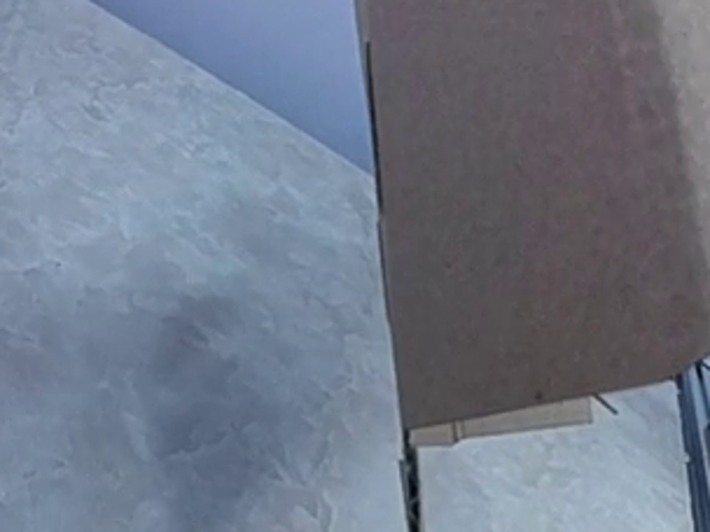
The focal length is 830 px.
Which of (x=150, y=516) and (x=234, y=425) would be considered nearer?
(x=150, y=516)

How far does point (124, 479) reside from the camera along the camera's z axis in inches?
11.41

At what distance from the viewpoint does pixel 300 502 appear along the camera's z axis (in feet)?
1.07

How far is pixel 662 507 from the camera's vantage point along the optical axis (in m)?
0.47

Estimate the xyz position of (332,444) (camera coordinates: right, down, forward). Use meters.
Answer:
(-0.010, 0.080, 0.367)

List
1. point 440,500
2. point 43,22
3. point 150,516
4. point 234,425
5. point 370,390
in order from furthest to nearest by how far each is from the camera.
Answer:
point 43,22
point 370,390
point 440,500
point 234,425
point 150,516

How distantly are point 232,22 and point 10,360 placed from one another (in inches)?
19.71

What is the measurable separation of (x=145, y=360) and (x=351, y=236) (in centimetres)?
23.2

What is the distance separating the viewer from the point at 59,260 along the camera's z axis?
0.38 meters

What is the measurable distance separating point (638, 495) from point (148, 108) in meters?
0.41

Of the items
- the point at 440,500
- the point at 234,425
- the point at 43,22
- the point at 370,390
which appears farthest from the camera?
the point at 43,22

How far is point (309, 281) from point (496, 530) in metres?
0.18

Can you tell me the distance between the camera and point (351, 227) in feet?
1.85

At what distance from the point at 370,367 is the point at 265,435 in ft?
0.33

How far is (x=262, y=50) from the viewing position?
2.416 ft

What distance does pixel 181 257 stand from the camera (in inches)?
16.83

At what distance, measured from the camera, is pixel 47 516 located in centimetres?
25.7

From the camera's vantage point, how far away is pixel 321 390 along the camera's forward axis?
0.40 m

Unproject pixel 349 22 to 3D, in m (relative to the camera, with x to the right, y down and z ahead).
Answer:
(-0.007, -0.214, 0.704)

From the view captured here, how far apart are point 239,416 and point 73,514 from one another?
0.333 feet

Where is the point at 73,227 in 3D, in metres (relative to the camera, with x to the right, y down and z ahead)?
(-0.142, -0.022, 0.402)
